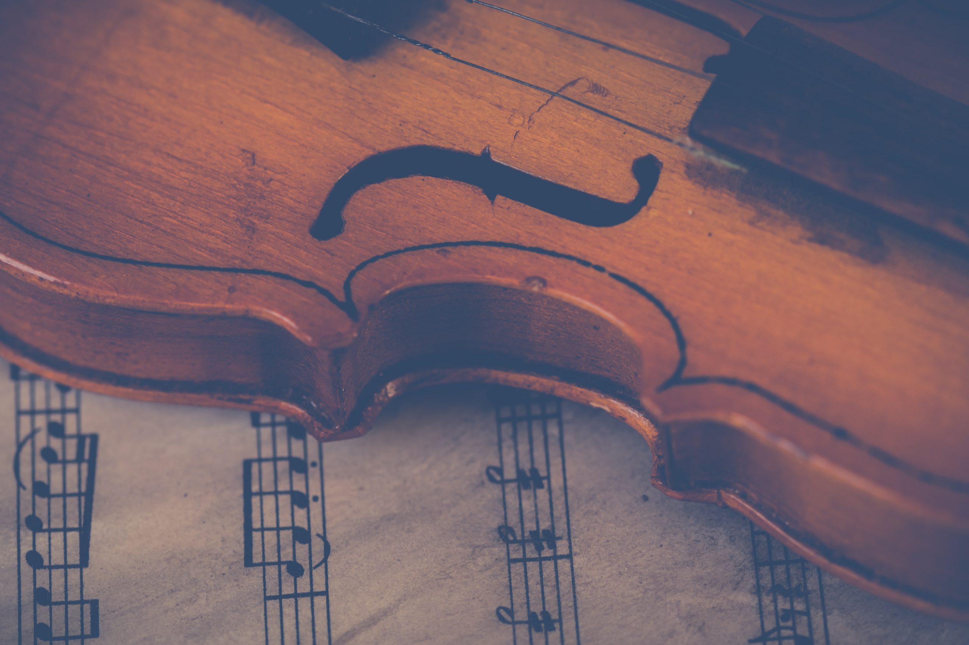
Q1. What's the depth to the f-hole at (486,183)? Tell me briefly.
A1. The depth is 20.8 centimetres.

